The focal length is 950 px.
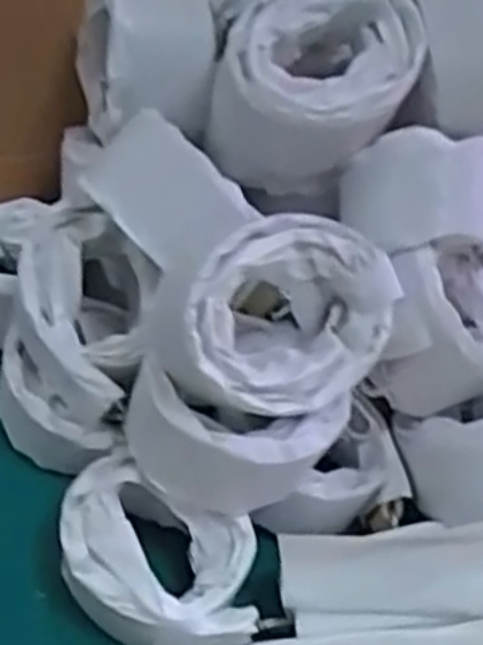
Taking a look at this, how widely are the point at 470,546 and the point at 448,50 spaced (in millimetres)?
252

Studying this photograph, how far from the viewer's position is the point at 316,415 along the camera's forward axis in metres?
0.449

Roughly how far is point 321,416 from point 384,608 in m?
0.095

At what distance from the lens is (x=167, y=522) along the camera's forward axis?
495mm

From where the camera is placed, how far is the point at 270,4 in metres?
0.486

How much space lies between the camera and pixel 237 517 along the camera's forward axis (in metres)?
0.463

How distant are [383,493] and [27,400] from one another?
19.3cm

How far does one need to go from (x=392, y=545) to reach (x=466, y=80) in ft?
0.780

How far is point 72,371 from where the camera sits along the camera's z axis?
0.464 metres

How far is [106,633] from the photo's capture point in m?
0.453

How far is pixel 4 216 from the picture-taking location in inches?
23.32

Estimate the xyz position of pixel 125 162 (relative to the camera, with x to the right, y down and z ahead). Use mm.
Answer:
(-59, -79, 484)

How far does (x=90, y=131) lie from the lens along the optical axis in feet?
1.884

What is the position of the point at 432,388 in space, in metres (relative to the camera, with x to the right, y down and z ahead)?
(0.095, 0.035, 0.485)

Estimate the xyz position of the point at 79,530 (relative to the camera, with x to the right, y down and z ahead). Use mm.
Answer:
(-78, 101, 444)

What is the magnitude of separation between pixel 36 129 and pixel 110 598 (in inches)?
12.69

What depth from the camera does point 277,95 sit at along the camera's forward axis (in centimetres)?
46.4

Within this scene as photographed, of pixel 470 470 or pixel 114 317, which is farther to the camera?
pixel 114 317

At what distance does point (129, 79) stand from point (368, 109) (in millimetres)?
123
